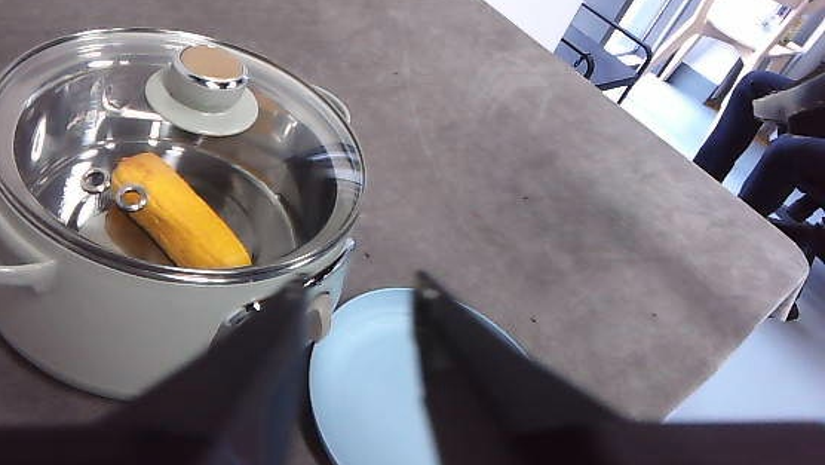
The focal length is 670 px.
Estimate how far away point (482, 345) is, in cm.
9.8
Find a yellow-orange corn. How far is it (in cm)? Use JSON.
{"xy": [180, 213], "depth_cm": 44.9}
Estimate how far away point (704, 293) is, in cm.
73.8
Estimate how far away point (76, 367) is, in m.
0.394
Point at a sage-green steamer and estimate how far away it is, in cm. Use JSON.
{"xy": [100, 308], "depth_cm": 36.2}
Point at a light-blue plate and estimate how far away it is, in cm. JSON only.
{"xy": [373, 397], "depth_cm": 48.5}
